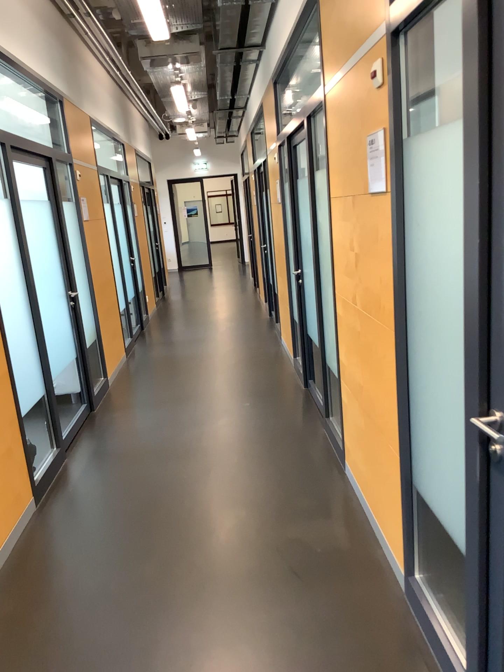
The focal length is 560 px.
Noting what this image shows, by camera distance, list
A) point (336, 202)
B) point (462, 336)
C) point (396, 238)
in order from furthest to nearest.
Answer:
point (336, 202)
point (396, 238)
point (462, 336)

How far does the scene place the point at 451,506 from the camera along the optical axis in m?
1.67

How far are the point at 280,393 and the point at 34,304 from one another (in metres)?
2.14

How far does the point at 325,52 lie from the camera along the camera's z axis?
7.73 ft

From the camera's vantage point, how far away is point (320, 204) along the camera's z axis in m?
4.02

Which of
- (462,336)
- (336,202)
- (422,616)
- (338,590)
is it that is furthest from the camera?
(336,202)

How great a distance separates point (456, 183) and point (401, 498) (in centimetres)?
138

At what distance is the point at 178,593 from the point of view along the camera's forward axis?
2.35m

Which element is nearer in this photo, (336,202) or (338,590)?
(338,590)

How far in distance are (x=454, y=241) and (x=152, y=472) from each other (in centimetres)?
258

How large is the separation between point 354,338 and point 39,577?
5.99 ft

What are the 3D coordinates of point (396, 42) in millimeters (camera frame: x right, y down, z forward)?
(460, -906, 1760)

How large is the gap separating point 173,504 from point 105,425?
141 centimetres

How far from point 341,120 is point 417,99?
0.33 metres

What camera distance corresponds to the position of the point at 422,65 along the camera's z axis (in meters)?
2.30

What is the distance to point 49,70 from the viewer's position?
167 inches

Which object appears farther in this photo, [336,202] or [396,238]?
[336,202]

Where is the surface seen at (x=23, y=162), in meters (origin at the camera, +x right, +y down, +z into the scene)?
(-1.41, -1.03, 3.45)

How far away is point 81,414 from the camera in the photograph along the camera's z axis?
4348 mm

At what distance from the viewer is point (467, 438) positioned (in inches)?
56.7

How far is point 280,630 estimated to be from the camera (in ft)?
6.90

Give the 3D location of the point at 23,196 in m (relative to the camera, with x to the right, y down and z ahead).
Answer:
(-1.38, -0.80, 3.39)

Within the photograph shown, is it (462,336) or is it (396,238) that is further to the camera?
(396,238)
